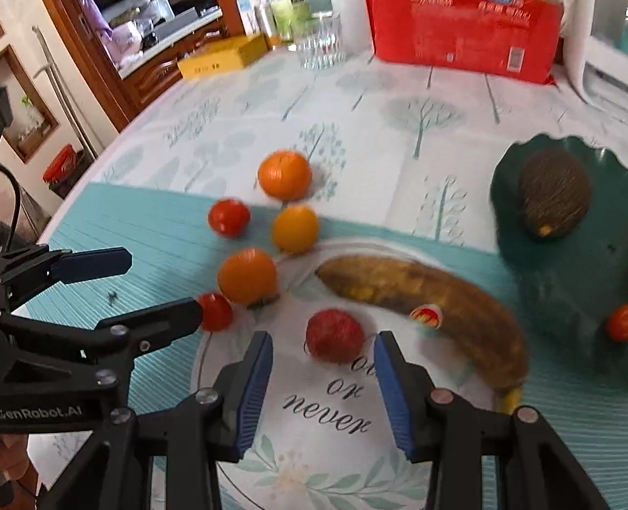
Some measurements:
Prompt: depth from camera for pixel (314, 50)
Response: 40.2 cm

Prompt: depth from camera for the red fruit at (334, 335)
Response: 15.9 cm

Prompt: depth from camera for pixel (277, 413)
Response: 16.4 cm

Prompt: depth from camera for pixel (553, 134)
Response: 24.3 cm

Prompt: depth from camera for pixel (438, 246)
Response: 20.3 cm

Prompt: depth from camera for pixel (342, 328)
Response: 16.0 cm

